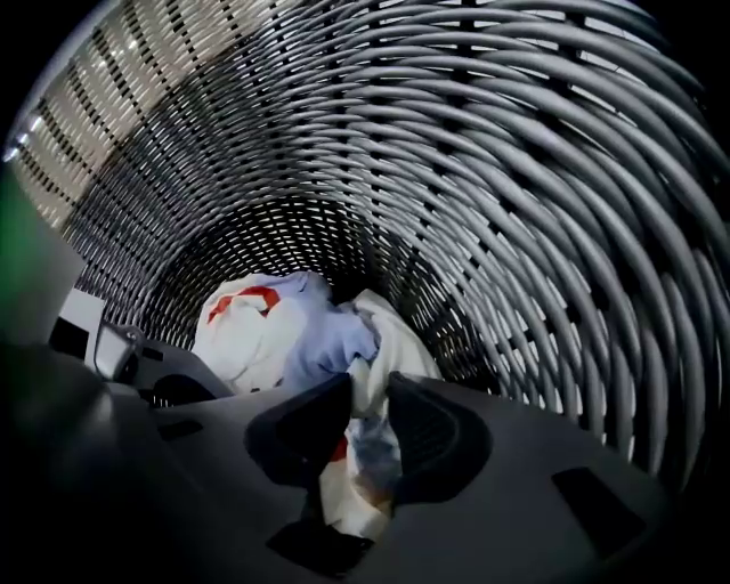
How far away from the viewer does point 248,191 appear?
13.0 cm

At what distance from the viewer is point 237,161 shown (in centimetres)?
10.1

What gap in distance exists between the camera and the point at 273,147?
0.328 ft

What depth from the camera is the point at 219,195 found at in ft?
0.386

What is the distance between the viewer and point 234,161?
10.0cm

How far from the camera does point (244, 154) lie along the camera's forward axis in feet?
0.323

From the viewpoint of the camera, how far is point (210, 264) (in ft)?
0.538
